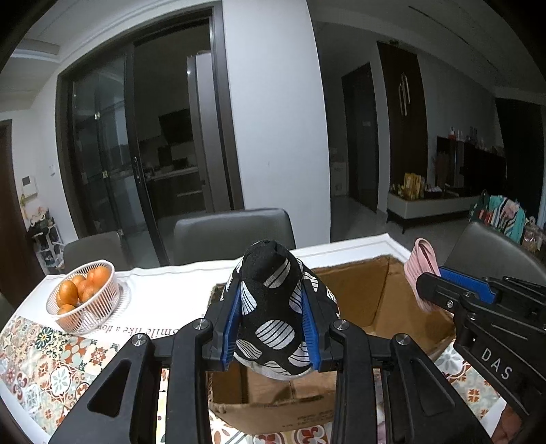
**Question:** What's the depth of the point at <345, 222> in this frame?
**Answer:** About 2.463 metres from the camera.

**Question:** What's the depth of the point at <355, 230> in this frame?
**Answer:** About 2.247 metres from the camera.

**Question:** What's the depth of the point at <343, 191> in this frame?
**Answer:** About 3.393 metres from the camera.

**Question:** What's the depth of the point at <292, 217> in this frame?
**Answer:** About 1.419 metres from the camera.

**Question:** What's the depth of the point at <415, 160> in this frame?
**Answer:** About 2.026 metres from the camera.

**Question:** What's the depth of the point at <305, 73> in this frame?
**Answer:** About 1.027 metres from the camera.

